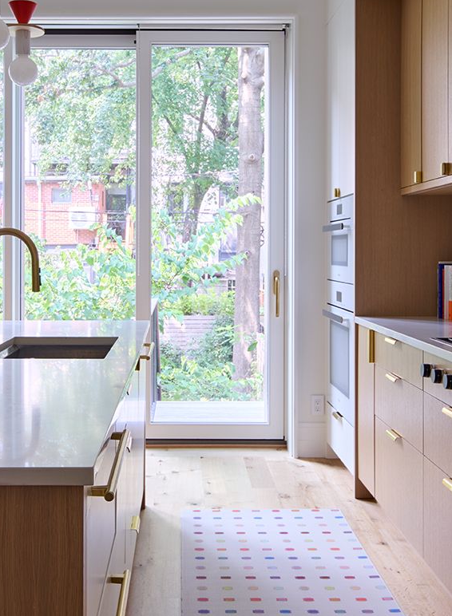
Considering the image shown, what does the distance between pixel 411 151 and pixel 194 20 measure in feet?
5.49

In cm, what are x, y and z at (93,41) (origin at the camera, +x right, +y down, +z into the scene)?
(-77, -155, 464)

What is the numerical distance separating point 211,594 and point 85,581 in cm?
161

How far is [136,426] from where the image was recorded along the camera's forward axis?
9.20 ft

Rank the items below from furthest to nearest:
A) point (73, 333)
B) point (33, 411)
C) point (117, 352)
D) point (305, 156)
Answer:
point (305, 156) → point (73, 333) → point (117, 352) → point (33, 411)

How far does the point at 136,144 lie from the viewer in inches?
184

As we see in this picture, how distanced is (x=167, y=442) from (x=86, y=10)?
2.49m

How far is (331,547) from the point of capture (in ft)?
10.5

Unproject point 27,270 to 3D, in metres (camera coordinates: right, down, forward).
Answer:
(-1.15, -0.22, 4.75)

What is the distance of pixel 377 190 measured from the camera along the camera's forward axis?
3.70 m

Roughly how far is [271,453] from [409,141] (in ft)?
6.51

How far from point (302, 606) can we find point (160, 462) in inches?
72.7

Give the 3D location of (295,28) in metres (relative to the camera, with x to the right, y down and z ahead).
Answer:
(0.39, -1.57, 4.43)

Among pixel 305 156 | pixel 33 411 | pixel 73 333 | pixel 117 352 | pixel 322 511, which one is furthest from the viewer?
pixel 305 156

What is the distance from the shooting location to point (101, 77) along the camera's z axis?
15.4ft

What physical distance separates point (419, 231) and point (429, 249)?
3.6 inches

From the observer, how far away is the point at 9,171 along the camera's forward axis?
4.67m

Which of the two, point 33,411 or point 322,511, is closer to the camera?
point 33,411

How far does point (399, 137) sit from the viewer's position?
12.2 feet

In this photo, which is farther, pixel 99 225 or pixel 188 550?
pixel 99 225

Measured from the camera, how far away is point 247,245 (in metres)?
4.77

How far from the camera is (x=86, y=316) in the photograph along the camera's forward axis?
189 inches
